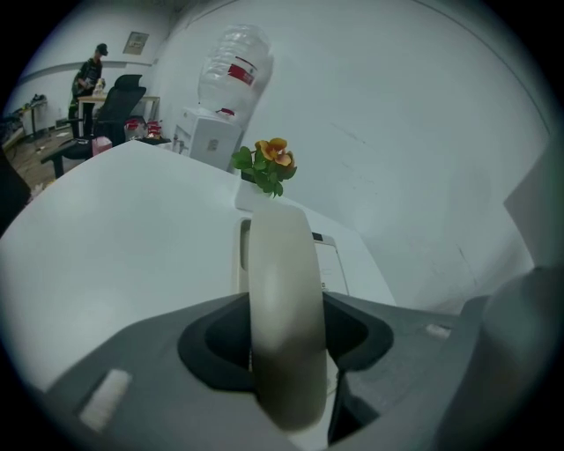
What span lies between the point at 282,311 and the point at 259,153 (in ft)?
0.667

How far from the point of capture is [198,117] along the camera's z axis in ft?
1.403

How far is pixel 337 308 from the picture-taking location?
0.064 metres

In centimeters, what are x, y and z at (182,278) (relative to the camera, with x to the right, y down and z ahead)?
(-11.3, 6.0, 12.3)

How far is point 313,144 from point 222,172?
16.09 inches

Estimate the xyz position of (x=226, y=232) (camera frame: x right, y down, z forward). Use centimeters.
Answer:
(-9.2, 1.0, 20.3)

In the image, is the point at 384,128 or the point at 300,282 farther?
the point at 384,128

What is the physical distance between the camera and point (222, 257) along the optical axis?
0.170 m

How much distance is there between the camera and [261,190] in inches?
8.93

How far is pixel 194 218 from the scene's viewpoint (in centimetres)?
18.7

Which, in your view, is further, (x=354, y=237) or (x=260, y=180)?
(x=354, y=237)

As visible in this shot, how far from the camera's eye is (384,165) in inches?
16.32

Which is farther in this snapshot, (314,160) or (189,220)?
(314,160)

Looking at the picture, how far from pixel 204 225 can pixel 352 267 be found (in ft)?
1.164

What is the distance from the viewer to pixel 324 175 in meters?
0.544

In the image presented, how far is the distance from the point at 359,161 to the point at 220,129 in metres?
0.671

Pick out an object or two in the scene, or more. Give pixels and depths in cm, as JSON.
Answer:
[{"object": "cream handset", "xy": [279, 264], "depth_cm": 7.1}]

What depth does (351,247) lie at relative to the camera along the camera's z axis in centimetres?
40.7
